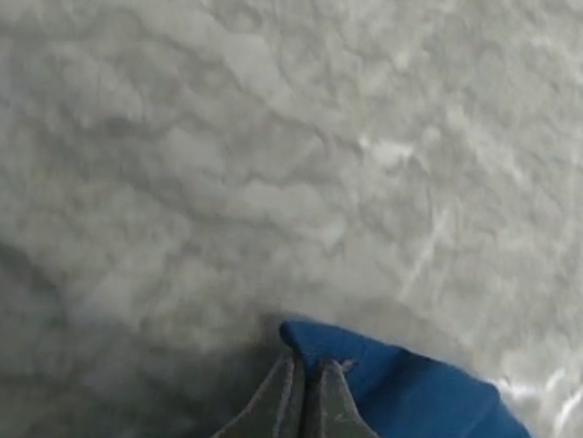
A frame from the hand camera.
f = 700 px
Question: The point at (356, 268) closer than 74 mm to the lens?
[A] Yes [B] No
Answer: B

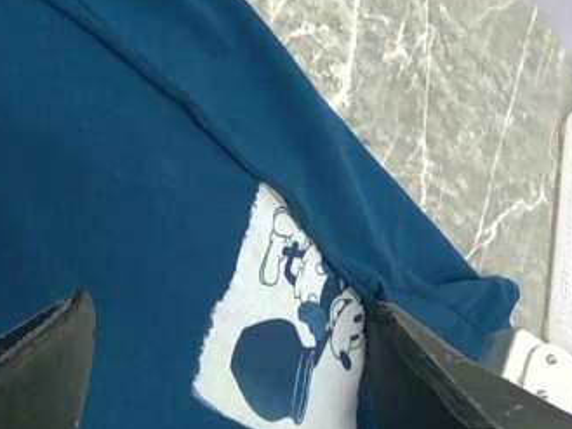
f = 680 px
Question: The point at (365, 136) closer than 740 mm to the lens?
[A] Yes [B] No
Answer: A

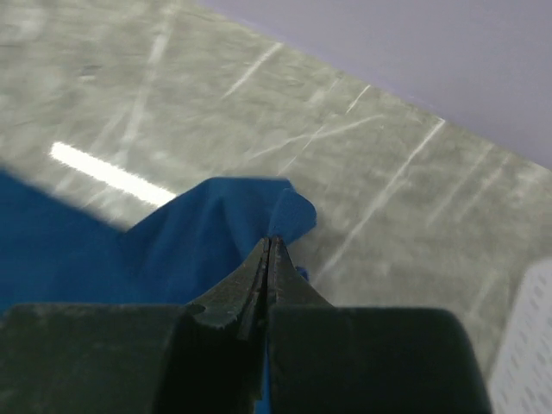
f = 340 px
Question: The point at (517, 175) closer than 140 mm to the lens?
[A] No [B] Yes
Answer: A

